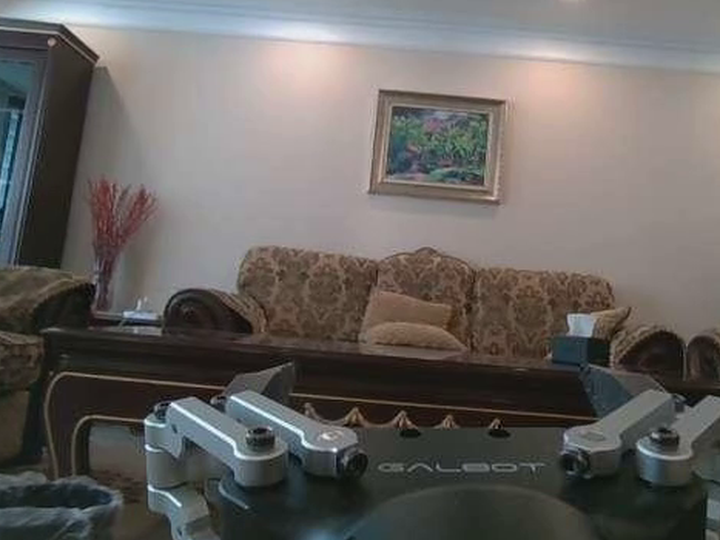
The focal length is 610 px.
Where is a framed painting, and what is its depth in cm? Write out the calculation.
Location: (437, 141)
Edges: (375, 141), (501, 151)
Apparent span = √((501 − 375)² + (151 − 141)²) = 126 px
True span ≈ 77.5 cm
Depth = focal length × true span / apparent span = 610 × 77.5 / 126 = 375.2 cm
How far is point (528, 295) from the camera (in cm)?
324.8
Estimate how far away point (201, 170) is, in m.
3.696
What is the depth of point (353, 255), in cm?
361.8
